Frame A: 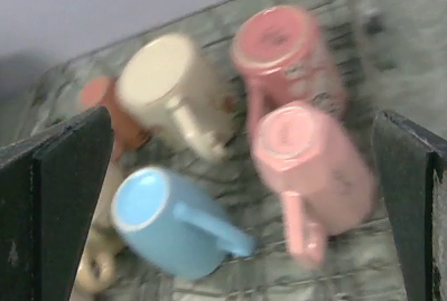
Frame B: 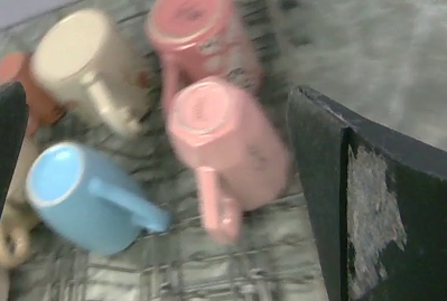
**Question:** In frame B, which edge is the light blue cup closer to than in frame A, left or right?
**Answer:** left

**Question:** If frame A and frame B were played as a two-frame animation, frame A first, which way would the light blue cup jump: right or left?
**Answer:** left

